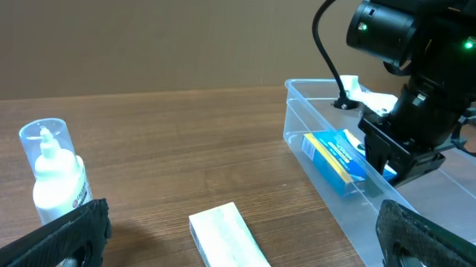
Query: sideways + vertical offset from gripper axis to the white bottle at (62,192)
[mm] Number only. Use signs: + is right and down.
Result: -137, 71
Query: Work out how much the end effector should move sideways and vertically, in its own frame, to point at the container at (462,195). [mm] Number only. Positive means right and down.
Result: 240, 140
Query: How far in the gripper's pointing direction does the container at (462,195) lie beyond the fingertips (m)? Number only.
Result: 0.163
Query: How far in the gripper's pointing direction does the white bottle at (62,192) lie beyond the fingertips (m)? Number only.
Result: 0.090
